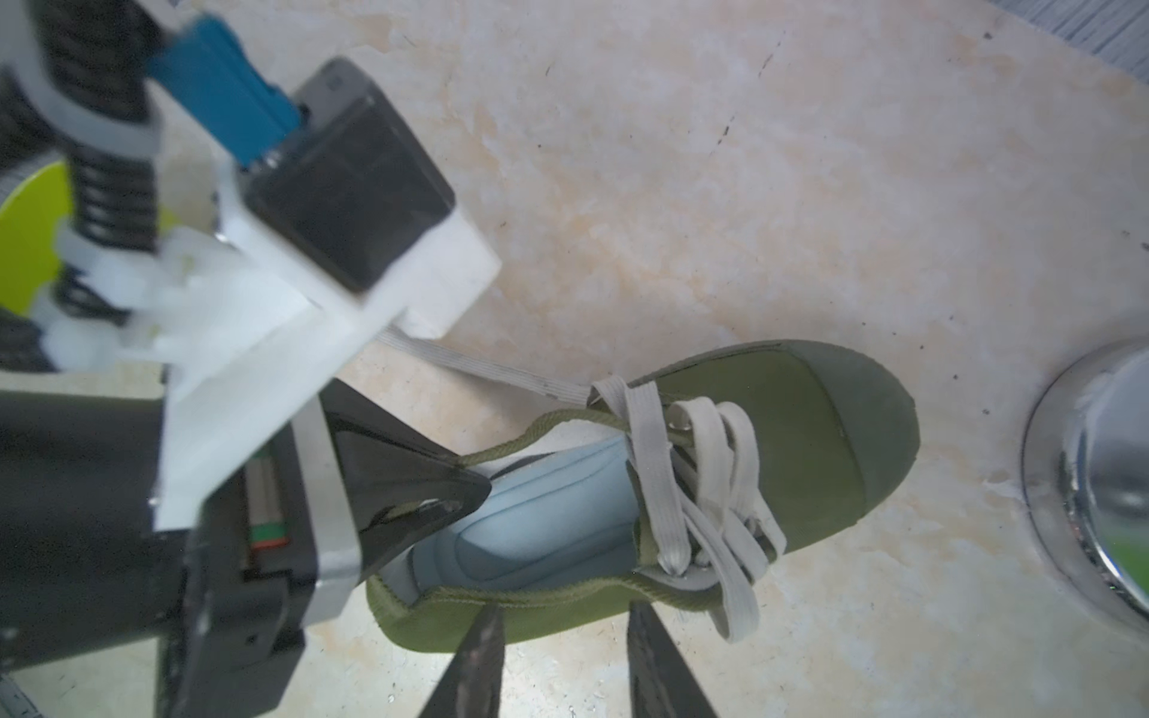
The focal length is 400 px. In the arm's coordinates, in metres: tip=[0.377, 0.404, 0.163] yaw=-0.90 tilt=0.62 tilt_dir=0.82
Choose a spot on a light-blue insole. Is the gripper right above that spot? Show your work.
Light-blue insole: pixel (532, 525)
Where the gripper would land: (595, 505)
Offset right in the picture ≈ -0.029 m
Offset up in the picture ≈ -0.003 m
Picture right, in the arm's axes = (cos(yaw), sin(yaw)) = (cos(-0.90), sin(-0.90)) = (0.622, -0.783)
Picture up, in the arm's axes = (-sin(yaw), cos(yaw)) = (0.783, 0.622)
Move = offset right × picture right + offset up × picture up = -0.029 × (0.622, -0.783) + (-0.003) × (0.783, 0.622) = (-0.020, 0.021) m
New position = tip + move = (0.377, 0.404) + (-0.020, 0.021) = (0.357, 0.425) m
Distance to move = √((-0.020)² + 0.021²) = 0.029 m
Lined up (within 0.02 m)? 0.029 ≥ 0.02, so no
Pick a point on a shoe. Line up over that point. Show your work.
Shoe: pixel (708, 465)
Where the gripper would land: (595, 505)
Offset right in the picture ≈ 0.043 m
Offset up in the picture ≈ 0.028 m
Picture right, in the arm's axes = (cos(yaw), sin(yaw)) = (cos(-0.90), sin(-0.90)) = (0.622, -0.783)
Picture up, in the arm's axes = (-sin(yaw), cos(yaw)) = (0.783, 0.622)
Move = offset right × picture right + offset up × picture up = 0.043 × (0.622, -0.783) + 0.028 × (0.783, 0.622) = (0.049, -0.016) m
New position = tip + move = (0.377, 0.404) + (0.049, -0.016) = (0.426, 0.388) m
Distance to move = √(0.049² + (-0.016)²) = 0.052 m
Lined up before moving (within 0.02 m)? 0.052 ≥ 0.02, so no
